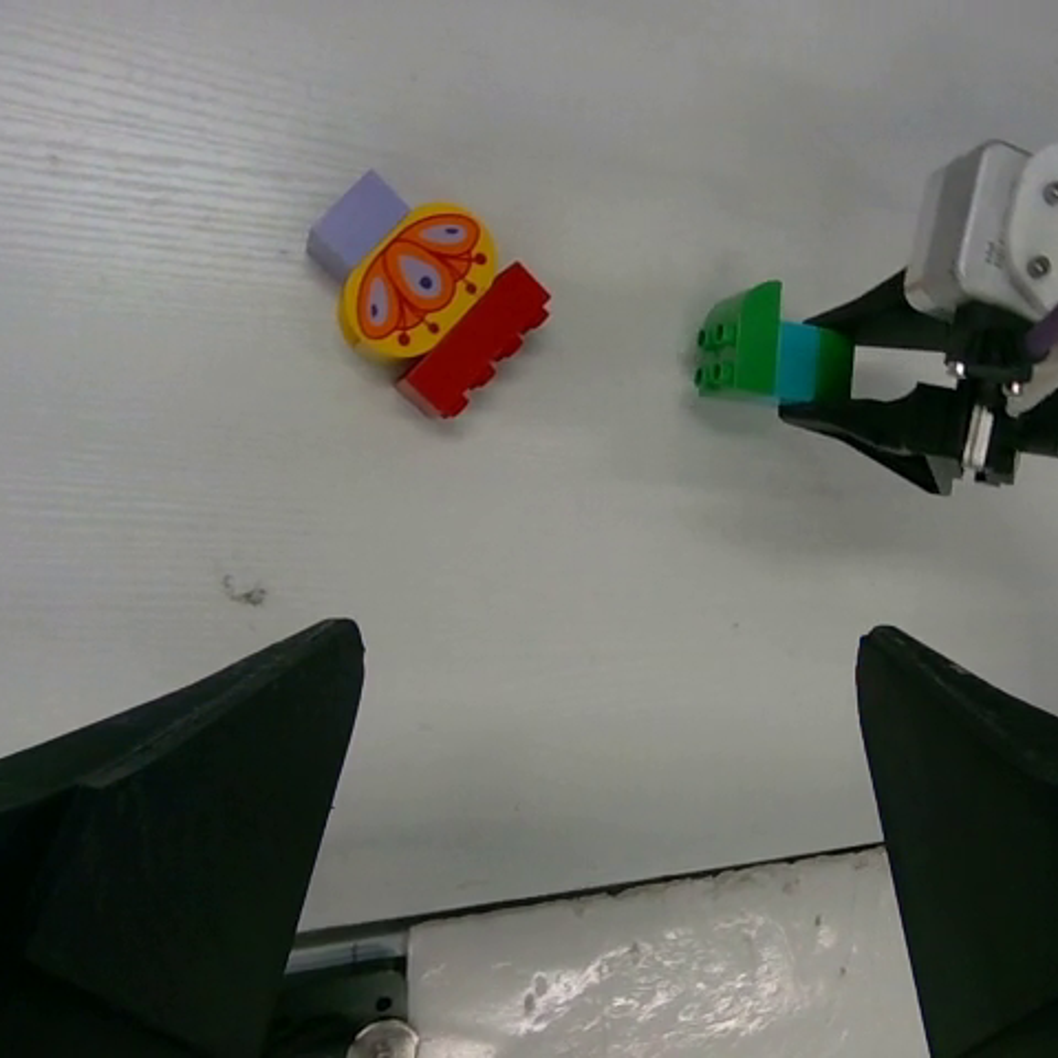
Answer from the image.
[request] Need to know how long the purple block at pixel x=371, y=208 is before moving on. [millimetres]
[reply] 37 millimetres.
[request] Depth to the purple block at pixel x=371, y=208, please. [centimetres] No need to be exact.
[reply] 30 centimetres.
